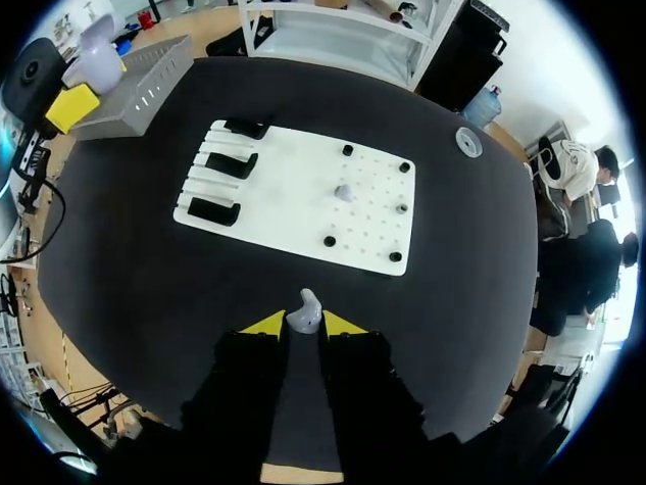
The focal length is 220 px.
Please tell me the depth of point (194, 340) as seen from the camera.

~21.2 cm

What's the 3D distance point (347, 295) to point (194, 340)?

~19.7 cm

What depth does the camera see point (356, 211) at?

~25.2 cm

